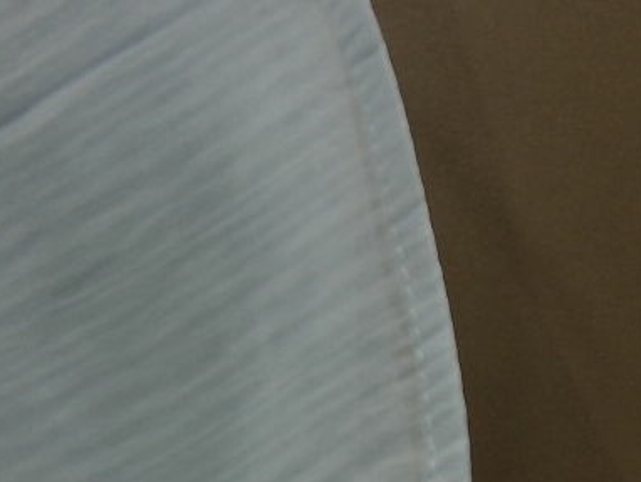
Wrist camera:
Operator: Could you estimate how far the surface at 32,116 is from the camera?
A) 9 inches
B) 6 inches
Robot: B)
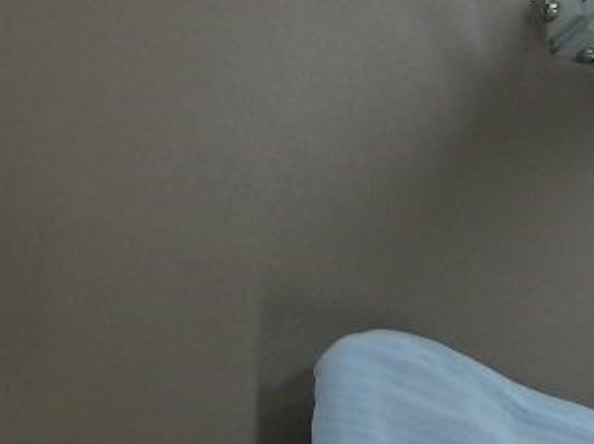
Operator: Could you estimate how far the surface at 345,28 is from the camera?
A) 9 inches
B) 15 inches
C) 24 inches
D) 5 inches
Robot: B)
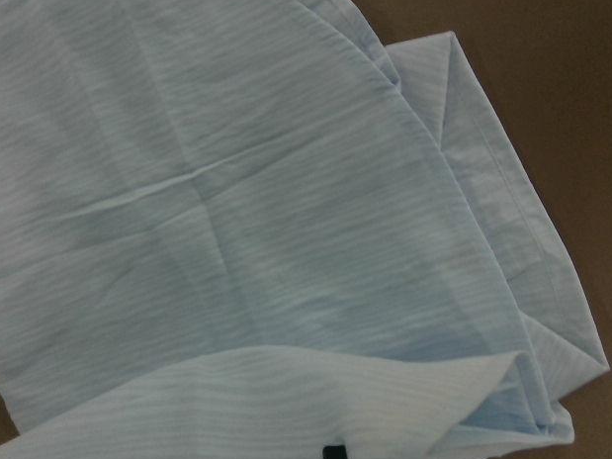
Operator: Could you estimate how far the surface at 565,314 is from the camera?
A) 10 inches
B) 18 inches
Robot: A)
